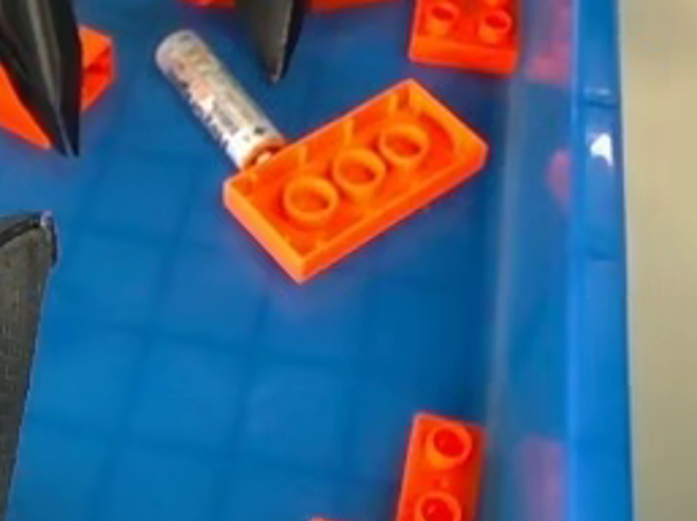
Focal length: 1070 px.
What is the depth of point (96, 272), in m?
0.244
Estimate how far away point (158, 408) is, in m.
0.225
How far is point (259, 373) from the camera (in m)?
0.232
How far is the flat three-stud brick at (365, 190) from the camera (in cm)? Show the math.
Physical span ≈ 3.0 cm
Edge pixels: (324, 125), (390, 228)
Apparent span = √((390 − 324)² + (228 − 125)²) = 122 px
Distance = focal length × physical span ÷ apparent span = 1070 × 3.0 ÷ 122 = 26.3 cm
